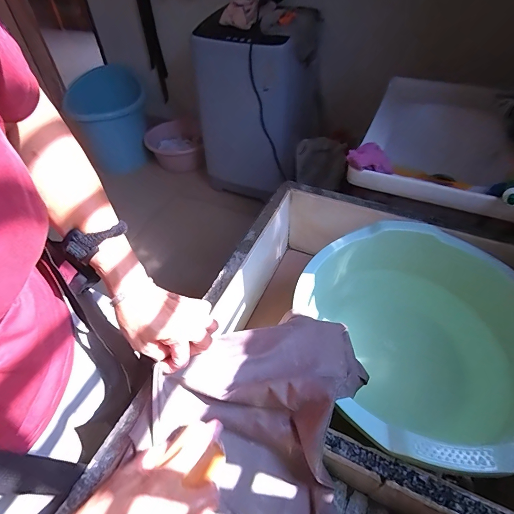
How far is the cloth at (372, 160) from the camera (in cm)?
73.4
